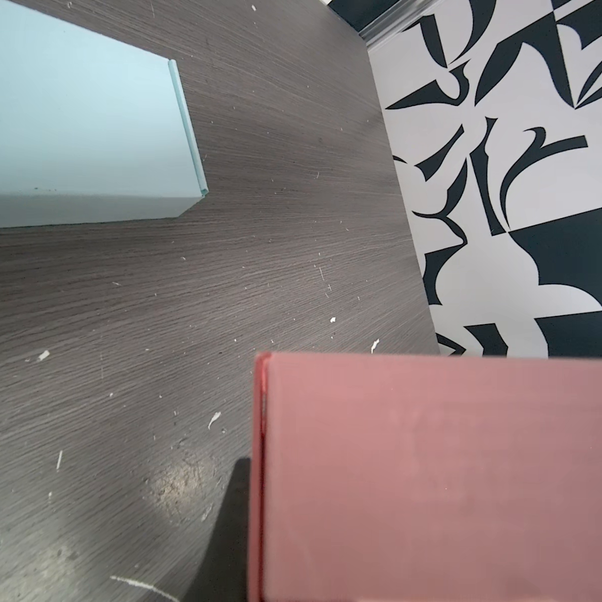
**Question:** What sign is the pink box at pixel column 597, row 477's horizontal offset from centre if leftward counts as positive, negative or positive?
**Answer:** Negative.

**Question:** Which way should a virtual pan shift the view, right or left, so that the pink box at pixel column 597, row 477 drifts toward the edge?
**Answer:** Left.

